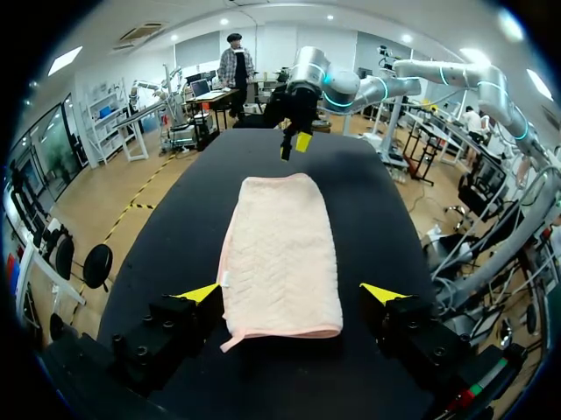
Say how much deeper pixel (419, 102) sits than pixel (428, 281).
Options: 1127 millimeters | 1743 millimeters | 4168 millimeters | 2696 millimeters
2696 millimeters

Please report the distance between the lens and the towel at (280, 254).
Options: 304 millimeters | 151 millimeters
304 millimeters

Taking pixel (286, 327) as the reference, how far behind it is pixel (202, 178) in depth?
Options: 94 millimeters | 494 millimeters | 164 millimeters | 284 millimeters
284 millimeters

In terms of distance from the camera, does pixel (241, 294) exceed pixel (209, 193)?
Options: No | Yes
No

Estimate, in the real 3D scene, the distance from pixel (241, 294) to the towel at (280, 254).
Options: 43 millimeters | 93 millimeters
93 millimeters

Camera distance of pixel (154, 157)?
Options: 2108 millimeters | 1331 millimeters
2108 millimeters

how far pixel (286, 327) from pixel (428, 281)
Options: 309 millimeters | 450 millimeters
309 millimeters

